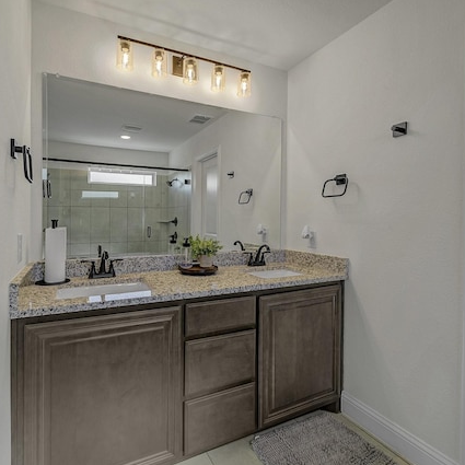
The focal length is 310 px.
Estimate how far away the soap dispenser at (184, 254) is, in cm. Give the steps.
Endpoints: (185, 237), (185, 267)
Physical span ≈ 22.0 cm
Span in the image = 267 − 237 = 30 px
Distance = focal length × physical span ÷ span in the image = 310 × 22.0 ÷ 30 = 227.3 cm
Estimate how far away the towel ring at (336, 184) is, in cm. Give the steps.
Endpoints: (322, 185), (348, 185)
Physical span ≈ 17.0 cm
Span in the image = 348 − 322 = 26 px
Distance = focal length × physical span ÷ span in the image = 310 × 17.0 ÷ 26 = 202.7 cm
